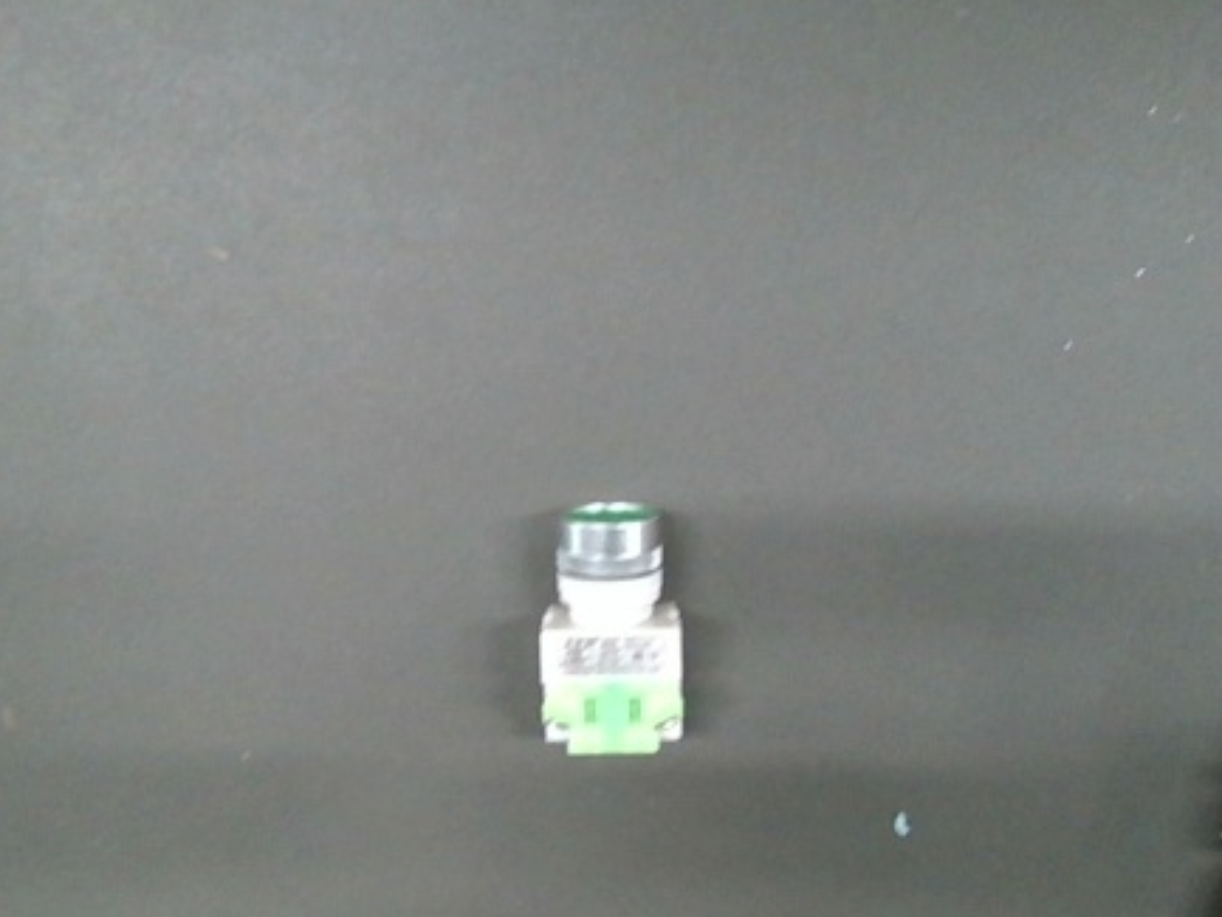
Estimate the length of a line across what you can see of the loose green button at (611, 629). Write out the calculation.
Actual span ≈ 3.7 cm
Endpoints: (540, 629), (681, 629)
Span in pixels = 681 - 540 = 141 px
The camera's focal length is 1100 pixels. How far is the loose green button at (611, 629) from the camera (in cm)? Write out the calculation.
Depth = focal length · actual span / span in pixels = 1100 · 3.7 / 141 = 28.9 cm
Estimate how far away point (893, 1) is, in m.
0.271
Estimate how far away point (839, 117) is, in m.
0.277
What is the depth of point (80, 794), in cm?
33.2
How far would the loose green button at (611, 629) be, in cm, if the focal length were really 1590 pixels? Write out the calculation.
Depth = focal length · actual span / span in pixels = 1590 · 3.7 / 141 = 41.7 cm
